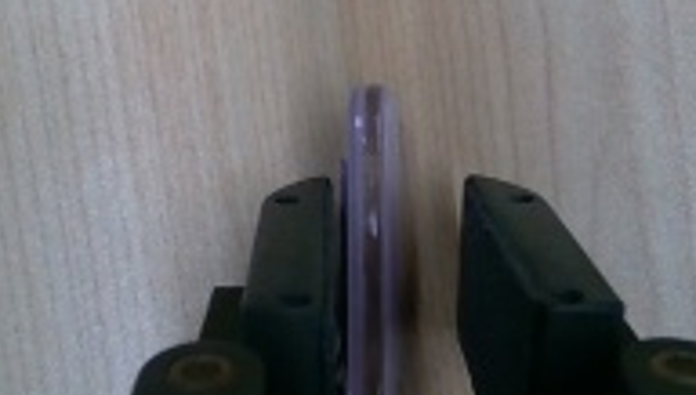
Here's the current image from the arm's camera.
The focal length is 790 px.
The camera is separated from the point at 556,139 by 11.2 cm.
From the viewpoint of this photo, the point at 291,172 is 11.1 cm away.
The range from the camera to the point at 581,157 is 11.2 cm.
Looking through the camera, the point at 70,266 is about 11.1 cm away.
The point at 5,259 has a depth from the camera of 11.0 cm.
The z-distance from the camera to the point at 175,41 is 11.0 cm.
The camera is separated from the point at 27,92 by 10.9 cm.
